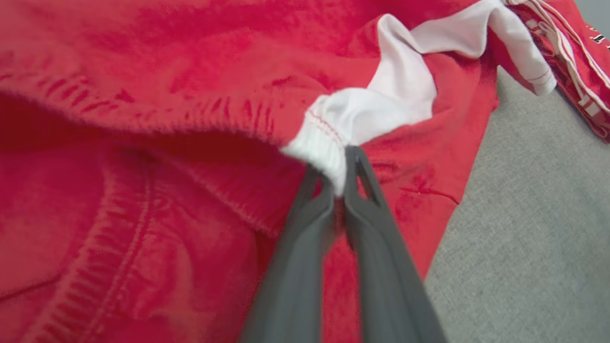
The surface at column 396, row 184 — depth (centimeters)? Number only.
14.7

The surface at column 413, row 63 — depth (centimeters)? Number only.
16.7

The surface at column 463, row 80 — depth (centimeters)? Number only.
16.9

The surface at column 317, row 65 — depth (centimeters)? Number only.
15.2

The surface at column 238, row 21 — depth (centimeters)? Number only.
15.7

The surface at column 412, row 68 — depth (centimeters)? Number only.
16.4

